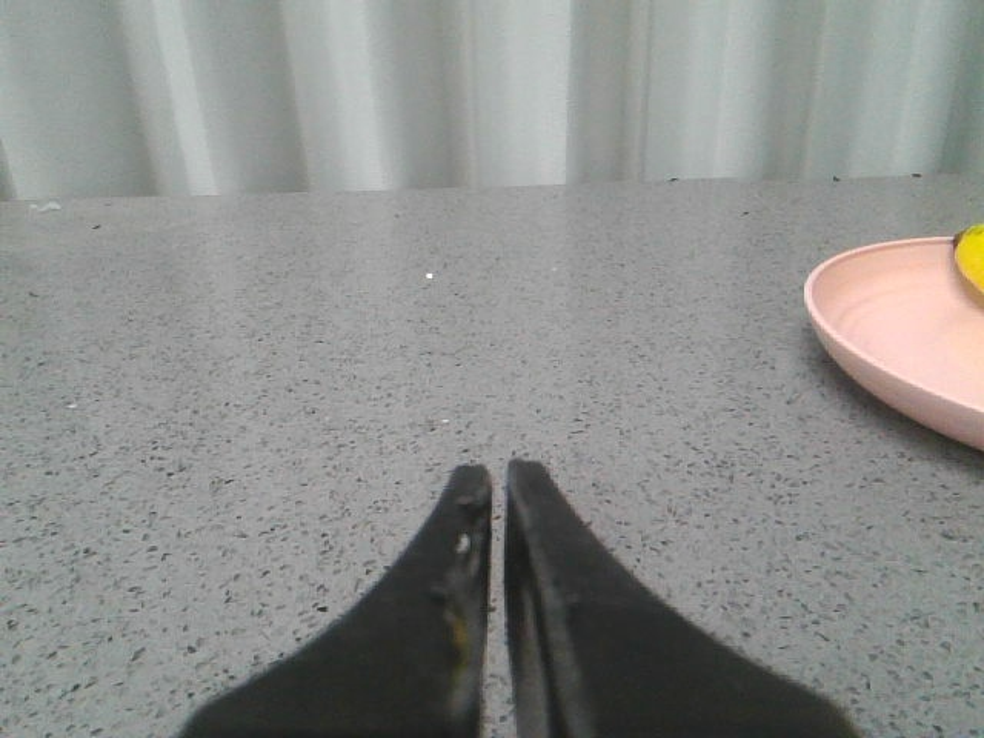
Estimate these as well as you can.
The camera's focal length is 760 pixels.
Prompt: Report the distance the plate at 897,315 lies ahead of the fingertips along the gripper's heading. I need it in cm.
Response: ~24.5 centimeters

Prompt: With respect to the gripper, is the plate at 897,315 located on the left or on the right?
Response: Right

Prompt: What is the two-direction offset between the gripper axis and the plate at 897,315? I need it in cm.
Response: 19.6 centimeters to the right and 4.6 centimeters down

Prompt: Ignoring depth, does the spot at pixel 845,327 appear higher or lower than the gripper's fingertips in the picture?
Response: Higher

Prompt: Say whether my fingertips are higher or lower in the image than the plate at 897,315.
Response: Lower

